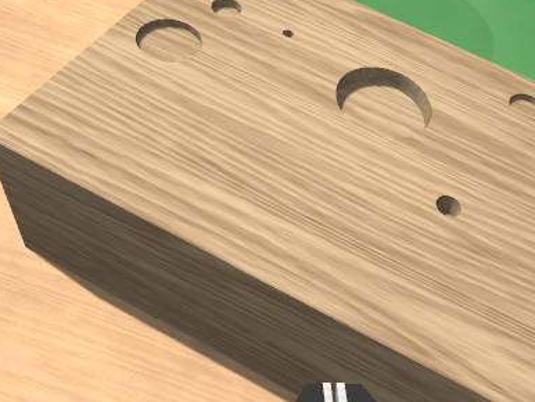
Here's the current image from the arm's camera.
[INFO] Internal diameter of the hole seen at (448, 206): 1.0 centimetres
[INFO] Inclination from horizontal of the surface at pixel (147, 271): 90°
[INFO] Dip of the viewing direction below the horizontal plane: 53°
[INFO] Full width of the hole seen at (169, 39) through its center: 2.8 centimetres
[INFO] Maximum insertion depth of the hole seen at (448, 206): 0.8 centimetres
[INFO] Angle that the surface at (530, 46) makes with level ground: 10°
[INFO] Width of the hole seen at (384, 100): 4.2 centimetres
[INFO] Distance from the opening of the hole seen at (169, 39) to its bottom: 0.4 centimetres
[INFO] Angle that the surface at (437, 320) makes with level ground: 0°
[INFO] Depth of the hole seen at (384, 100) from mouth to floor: 0.9 centimetres
